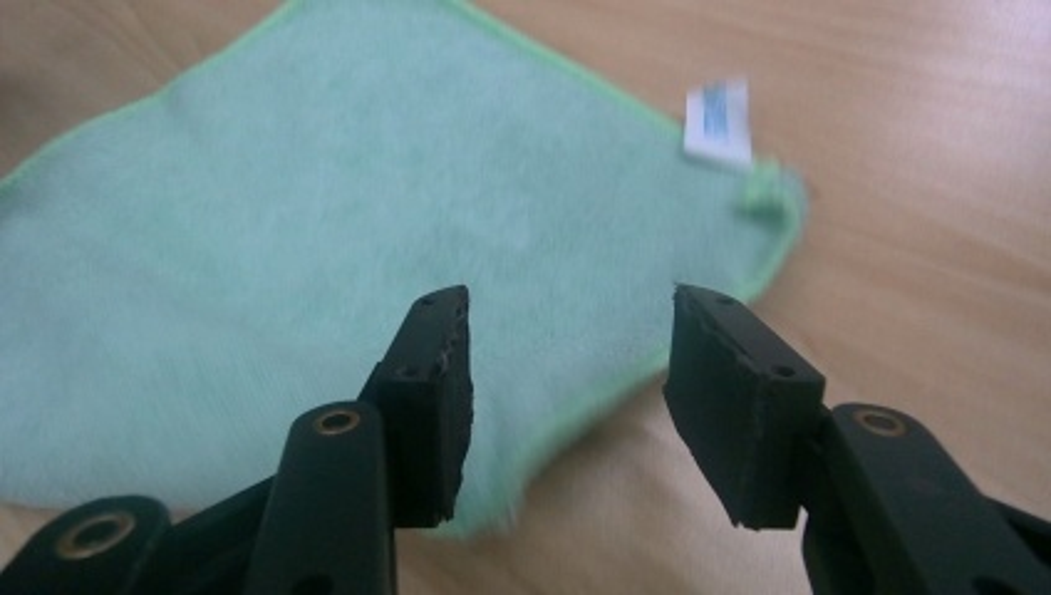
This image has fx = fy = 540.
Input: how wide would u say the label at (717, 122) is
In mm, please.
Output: 22 mm wide.
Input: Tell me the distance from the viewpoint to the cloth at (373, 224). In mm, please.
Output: The cloth at (373, 224) sits about 195 mm away.
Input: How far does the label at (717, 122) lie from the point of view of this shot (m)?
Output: Close to 0.195 m.
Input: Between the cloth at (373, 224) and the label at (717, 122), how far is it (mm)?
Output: It comes to 130 mm.
